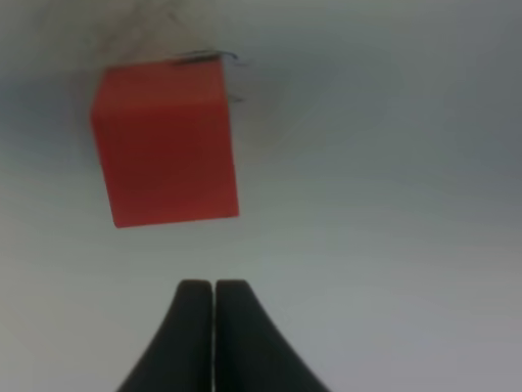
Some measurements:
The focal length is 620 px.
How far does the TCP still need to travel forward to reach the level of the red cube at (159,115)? 7 cm
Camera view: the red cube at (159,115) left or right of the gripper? left
